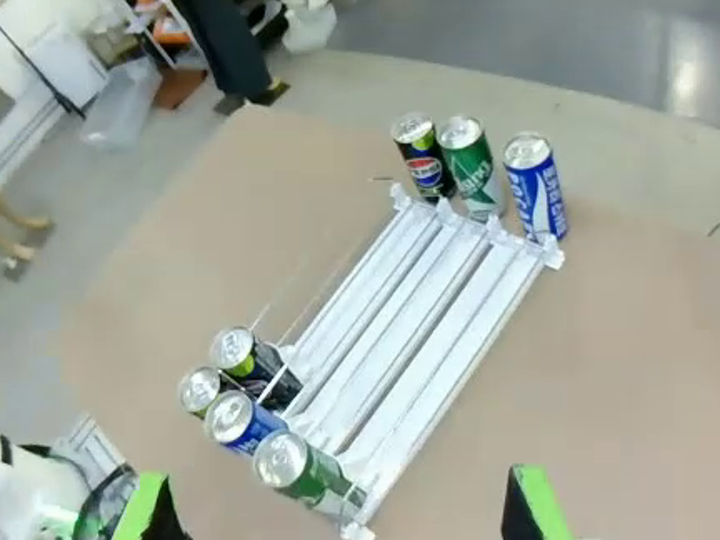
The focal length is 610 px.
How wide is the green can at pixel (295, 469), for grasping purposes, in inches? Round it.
2
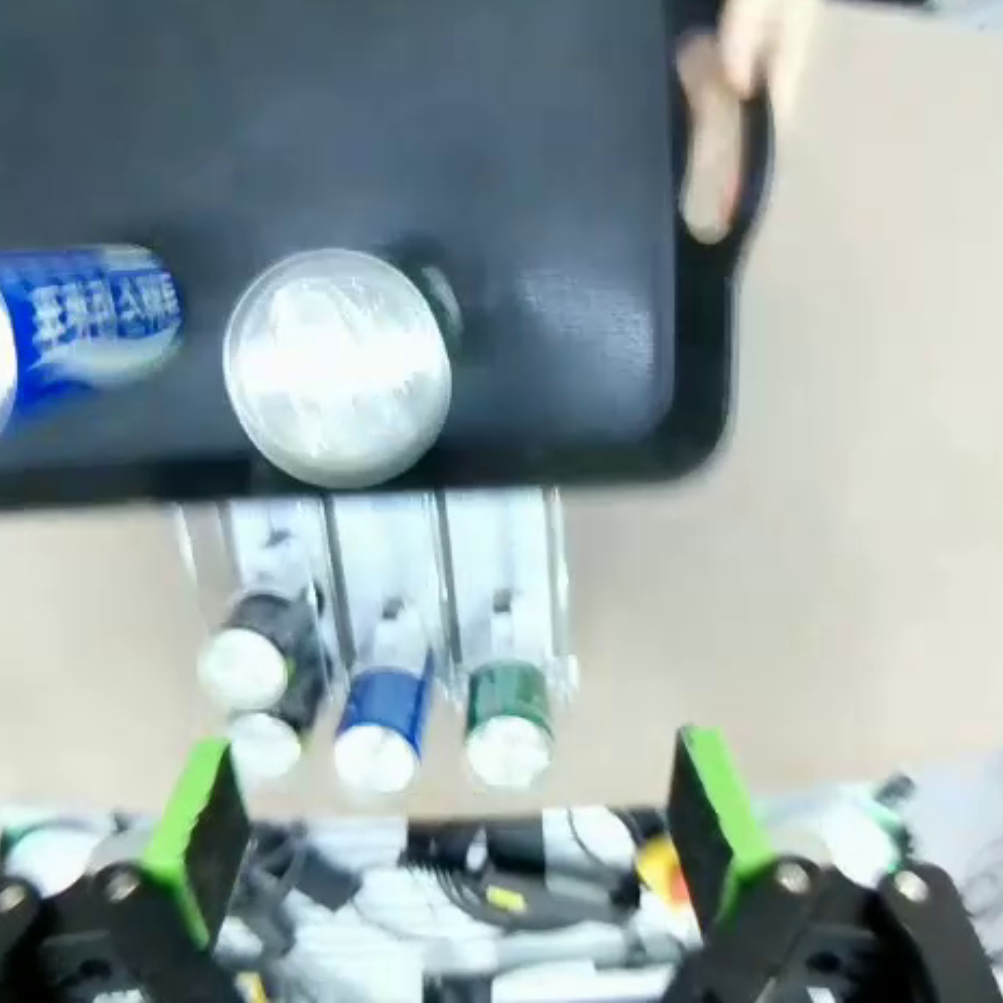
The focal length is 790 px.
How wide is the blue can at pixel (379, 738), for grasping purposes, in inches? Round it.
2
